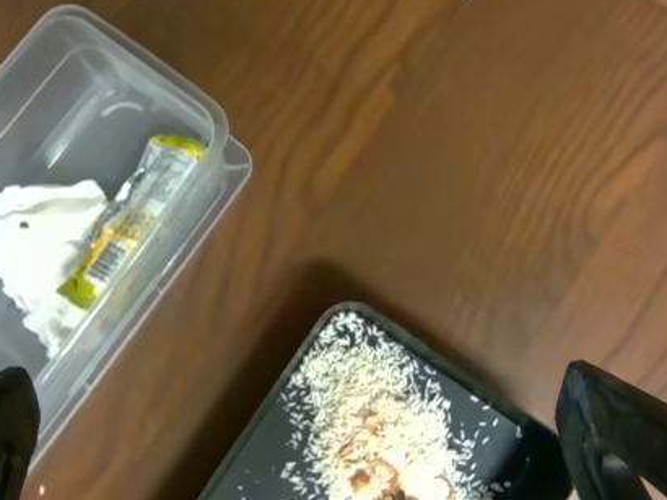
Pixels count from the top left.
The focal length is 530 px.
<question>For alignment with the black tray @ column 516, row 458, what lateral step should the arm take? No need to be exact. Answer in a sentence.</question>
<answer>The side offset from the fingertips to the black tray @ column 516, row 458 works out to 16 centimeters right.</answer>
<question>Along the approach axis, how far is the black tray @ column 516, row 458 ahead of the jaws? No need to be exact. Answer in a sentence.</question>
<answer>The forward offset of the black tray @ column 516, row 458 from the gripper's fingertips along the gripper's axis is 19 centimeters.</answer>
